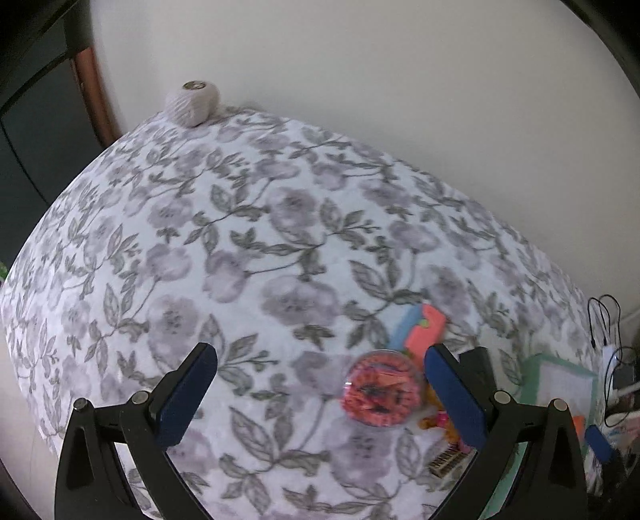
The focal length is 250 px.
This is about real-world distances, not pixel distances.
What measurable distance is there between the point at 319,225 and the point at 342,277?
2.83 inches

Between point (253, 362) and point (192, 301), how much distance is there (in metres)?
0.091

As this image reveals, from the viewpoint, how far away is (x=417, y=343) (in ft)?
0.695

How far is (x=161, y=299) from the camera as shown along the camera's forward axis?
0.740ft

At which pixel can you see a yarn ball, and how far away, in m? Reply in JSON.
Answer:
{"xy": [193, 102], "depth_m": 0.329}

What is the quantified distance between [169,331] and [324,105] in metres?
0.441

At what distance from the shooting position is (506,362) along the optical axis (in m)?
0.224

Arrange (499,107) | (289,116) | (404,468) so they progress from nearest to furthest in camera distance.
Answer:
(404,468), (499,107), (289,116)

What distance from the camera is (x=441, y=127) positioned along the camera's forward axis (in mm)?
310

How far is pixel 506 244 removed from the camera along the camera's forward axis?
1.021 feet

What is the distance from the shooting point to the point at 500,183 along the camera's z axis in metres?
0.317

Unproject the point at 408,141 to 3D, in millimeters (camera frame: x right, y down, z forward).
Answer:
(154, -230, 359)

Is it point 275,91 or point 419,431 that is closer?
point 419,431

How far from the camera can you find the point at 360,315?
24.0 centimetres

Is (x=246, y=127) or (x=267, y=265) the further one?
(x=246, y=127)

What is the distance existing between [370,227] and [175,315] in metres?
0.244

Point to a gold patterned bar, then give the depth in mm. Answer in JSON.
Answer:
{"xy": [448, 461], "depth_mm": 159}

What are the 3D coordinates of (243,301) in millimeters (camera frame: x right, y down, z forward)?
(-75, 26, 236)

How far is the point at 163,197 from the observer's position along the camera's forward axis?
0.291m
